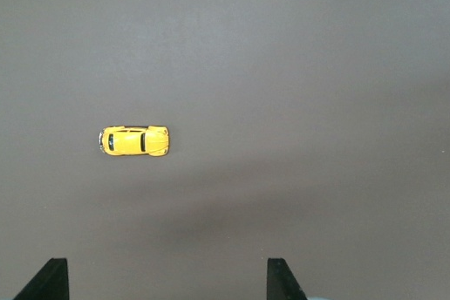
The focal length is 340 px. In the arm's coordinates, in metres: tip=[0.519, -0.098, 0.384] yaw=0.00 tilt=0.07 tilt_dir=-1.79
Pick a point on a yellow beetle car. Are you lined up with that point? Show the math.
Yellow beetle car: pixel (116, 139)
Going straight down, the gripper lands at: (187, 138)
Gap right in the picture: about -0.108 m
Gap up in the picture: about 0.005 m
Picture right, in the arm's axes = (cos(yaw), sin(yaw)) = (cos(0.00), sin(0.00)) = (1.000, 0.000)
Picture up, in the arm's axes = (-sin(yaw), cos(yaw)) = (0.000, 1.000)
Move = gap right * picture right + gap up * picture up = -0.108 * (1.000, 0.000) + 0.005 * (0.000, 1.000) = (-0.108, 0.005) m
Goal = tip + move = (0.519, -0.098) + (-0.108, 0.005) = (0.411, -0.093) m
Distance to move = sqrt((-0.108)^2 + 0.005^2) = 0.108 m
Lined up (within 0.02 m)? 0.108 >= 0.02, so no
